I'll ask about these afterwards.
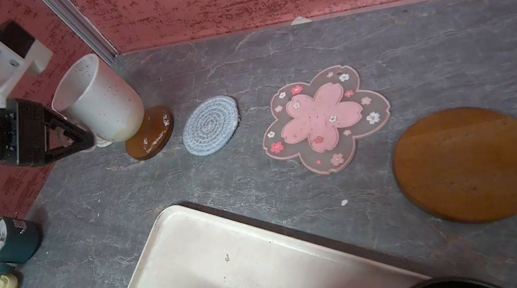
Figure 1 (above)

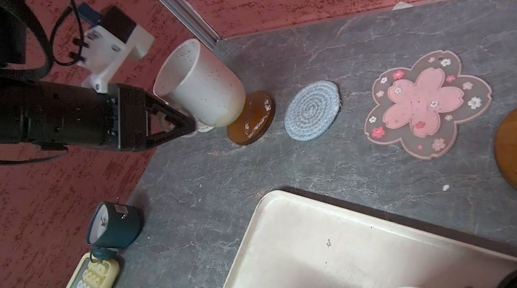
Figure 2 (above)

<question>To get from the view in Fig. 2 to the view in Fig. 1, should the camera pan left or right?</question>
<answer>right</answer>
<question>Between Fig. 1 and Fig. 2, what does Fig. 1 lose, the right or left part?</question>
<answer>left</answer>
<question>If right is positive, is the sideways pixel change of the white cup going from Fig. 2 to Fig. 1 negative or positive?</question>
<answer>negative</answer>
